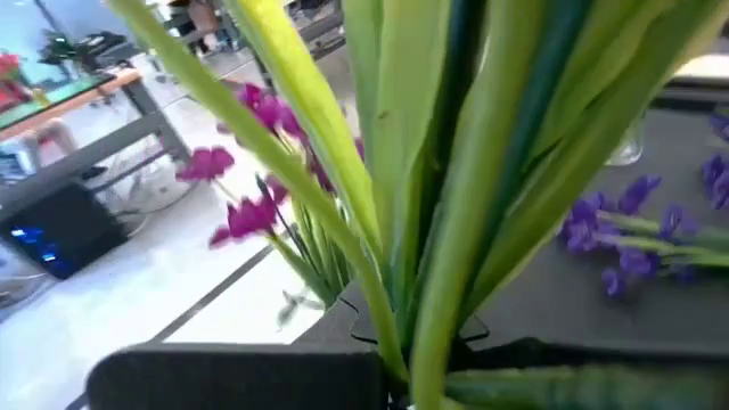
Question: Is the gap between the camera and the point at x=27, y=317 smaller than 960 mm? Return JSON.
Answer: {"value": false}

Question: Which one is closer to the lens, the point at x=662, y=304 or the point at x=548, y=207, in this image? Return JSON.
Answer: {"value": "point at x=548, y=207"}

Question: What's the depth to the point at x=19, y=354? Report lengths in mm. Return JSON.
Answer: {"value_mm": 1963}

